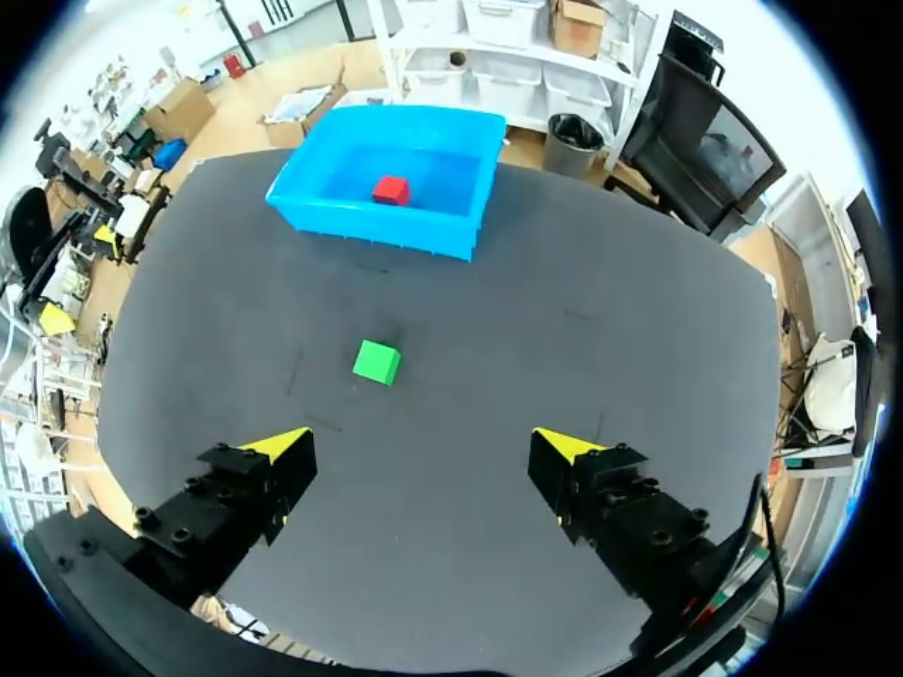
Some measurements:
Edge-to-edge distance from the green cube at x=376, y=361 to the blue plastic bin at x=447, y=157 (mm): 100 millimeters
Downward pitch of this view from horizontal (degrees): 76 degrees
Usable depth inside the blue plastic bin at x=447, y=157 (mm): 69 millimeters
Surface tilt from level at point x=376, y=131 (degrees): 86 degrees
